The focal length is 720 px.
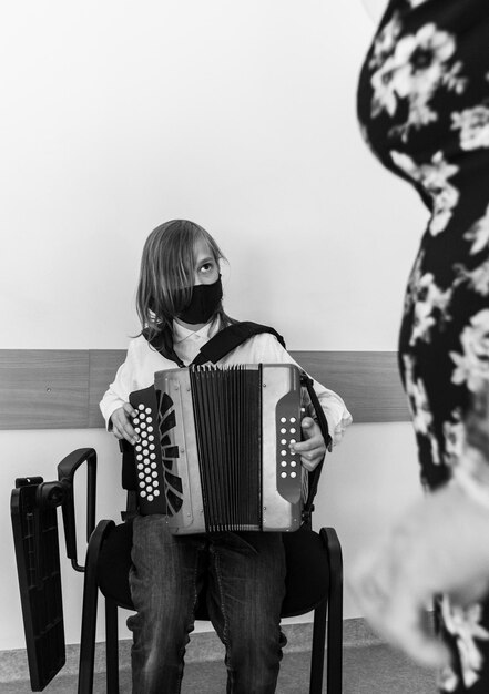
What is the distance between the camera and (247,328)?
70.4 inches

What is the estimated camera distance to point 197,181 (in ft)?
6.97

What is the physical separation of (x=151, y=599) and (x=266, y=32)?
1.64 m

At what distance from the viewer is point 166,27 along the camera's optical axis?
6.79 feet

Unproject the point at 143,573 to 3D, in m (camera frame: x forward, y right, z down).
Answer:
(1.52, -0.21, 0.48)

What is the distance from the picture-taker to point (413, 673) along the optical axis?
6.86ft

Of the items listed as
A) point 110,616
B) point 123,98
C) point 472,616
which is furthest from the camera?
point 123,98

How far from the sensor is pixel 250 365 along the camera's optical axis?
60.7 inches

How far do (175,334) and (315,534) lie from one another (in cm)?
61

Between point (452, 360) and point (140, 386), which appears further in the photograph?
point (140, 386)

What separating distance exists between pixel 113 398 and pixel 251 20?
121cm

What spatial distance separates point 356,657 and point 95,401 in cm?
112

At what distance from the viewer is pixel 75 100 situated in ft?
6.62

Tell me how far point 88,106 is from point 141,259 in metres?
0.48

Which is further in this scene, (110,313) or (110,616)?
(110,313)

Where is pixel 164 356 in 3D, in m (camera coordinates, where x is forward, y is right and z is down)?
(1.82, -0.20, 0.02)

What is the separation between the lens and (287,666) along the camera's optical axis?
2113mm

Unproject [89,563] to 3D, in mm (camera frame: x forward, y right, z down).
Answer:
(1576, -341, 477)

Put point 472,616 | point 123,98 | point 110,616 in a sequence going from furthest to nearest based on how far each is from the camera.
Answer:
1. point 123,98
2. point 110,616
3. point 472,616

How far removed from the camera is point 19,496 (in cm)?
155

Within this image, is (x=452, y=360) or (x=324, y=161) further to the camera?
(x=324, y=161)

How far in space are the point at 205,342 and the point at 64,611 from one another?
883 mm

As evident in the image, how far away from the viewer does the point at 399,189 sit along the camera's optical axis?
235cm
